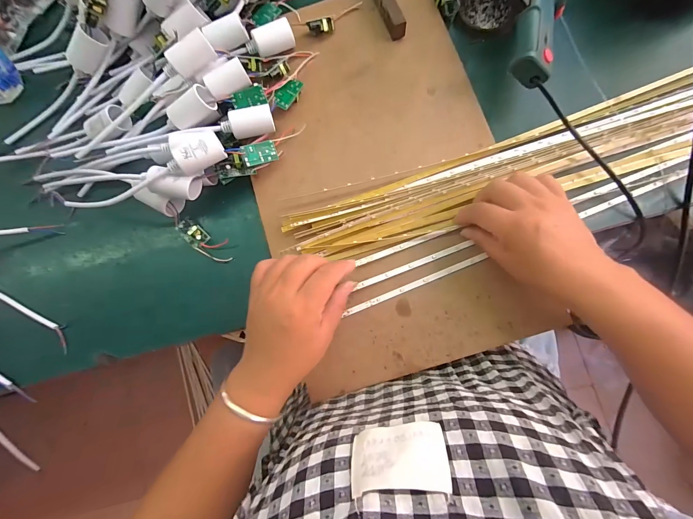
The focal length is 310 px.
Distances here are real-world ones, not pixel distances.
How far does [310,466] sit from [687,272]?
1040 millimetres

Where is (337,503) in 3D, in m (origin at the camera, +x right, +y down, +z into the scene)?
(-0.005, 0.141, 0.177)

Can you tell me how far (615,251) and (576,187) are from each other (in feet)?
2.55

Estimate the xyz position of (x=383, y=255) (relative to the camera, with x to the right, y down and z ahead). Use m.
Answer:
(0.038, -0.004, 0.316)

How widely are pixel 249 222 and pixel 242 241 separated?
0.87 inches

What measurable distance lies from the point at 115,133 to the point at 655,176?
1.836 ft

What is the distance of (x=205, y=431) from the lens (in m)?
0.26

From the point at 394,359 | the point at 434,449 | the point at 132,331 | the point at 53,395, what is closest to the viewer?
the point at 434,449

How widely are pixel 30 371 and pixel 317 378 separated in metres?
0.32

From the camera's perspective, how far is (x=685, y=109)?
0.30m

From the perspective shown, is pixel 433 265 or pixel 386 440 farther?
pixel 433 265

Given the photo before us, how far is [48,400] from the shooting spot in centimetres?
104.9

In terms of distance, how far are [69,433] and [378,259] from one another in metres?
1.56

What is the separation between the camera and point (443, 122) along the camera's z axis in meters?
0.33

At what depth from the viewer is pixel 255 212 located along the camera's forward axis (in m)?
0.34

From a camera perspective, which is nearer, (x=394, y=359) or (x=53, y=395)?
(x=394, y=359)

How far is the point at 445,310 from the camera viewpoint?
0.31 m

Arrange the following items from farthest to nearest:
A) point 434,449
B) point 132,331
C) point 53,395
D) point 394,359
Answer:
point 53,395
point 132,331
point 394,359
point 434,449

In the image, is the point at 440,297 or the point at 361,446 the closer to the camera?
the point at 361,446

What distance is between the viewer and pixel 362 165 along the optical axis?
0.33 m

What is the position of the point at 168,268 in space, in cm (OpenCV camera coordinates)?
(-19.9, 1.0, 34.4)

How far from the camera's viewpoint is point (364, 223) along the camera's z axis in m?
0.31

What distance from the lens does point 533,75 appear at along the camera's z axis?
298 mm
